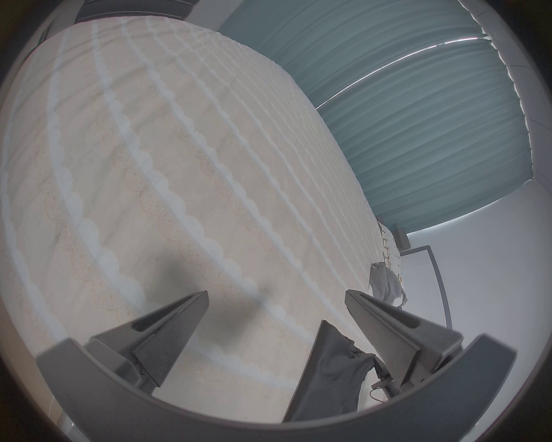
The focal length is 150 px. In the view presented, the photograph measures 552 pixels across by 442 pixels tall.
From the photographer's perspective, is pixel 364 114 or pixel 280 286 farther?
pixel 364 114

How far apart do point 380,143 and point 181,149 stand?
5.234ft

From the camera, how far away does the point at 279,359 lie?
0.15 m

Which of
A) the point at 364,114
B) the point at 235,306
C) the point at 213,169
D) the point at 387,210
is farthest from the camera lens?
the point at 387,210

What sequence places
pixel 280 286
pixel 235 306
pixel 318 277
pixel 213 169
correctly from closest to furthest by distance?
pixel 235 306 < pixel 213 169 < pixel 280 286 < pixel 318 277

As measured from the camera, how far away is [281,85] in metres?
0.55

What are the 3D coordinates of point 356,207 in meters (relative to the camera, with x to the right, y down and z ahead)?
(0.401, -0.068, 0.684)

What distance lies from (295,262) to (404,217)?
1.85 meters

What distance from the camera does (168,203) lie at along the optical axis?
120 mm

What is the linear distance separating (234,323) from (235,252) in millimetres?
75

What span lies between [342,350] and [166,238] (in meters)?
0.34

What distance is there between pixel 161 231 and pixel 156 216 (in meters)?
0.01

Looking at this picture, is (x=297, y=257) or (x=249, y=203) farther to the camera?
(x=297, y=257)

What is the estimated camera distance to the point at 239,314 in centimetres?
13.7

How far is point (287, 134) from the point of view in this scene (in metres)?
0.35

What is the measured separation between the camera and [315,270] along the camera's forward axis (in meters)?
0.26

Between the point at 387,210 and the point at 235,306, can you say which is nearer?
the point at 235,306

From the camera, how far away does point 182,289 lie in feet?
0.35

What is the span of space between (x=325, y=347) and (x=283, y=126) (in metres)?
0.49

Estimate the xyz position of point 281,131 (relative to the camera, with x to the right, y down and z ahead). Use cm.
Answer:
(1.5, -22.1, 33.5)

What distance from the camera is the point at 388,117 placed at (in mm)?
951

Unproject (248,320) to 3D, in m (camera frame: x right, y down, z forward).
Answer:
(-0.029, 0.106, 0.141)

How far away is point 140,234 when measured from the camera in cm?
9.6
